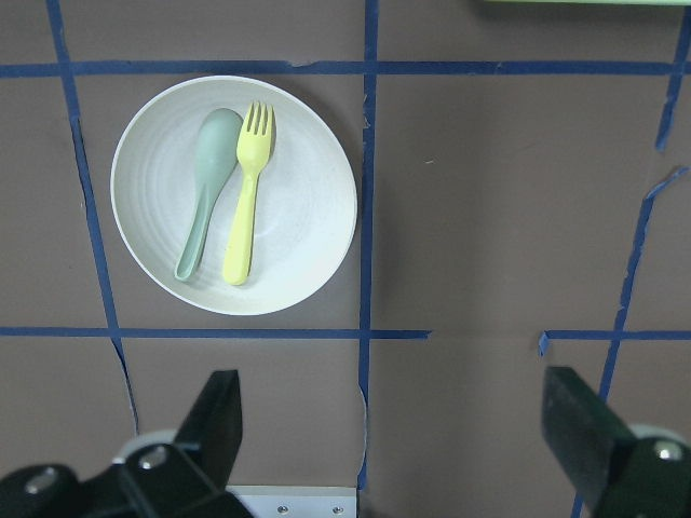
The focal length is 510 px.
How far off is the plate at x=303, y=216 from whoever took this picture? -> 43.1 centimeters
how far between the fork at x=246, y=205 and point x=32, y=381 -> 29.7 centimeters
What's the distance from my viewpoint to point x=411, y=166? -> 41.9 centimeters
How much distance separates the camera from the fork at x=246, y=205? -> 41.9 centimeters
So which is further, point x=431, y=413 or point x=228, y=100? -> point x=431, y=413
